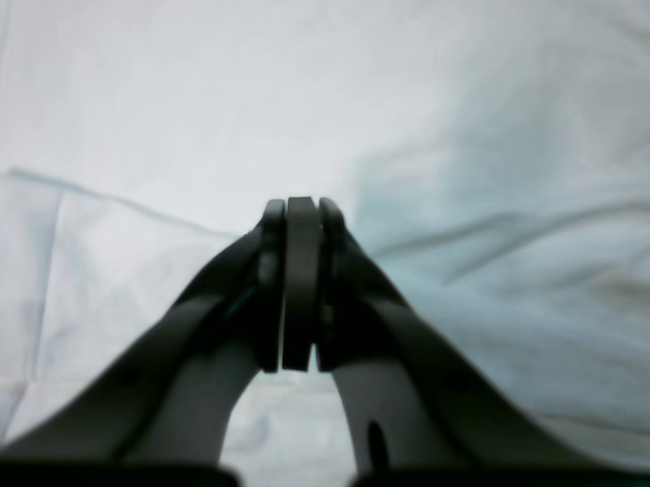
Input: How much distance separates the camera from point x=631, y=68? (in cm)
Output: Approx. 25.0 cm
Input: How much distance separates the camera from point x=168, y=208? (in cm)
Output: Approx. 19.2 cm
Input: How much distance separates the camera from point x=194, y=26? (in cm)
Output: Approx. 19.3 cm
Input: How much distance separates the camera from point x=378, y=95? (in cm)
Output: Approx. 22.0 cm
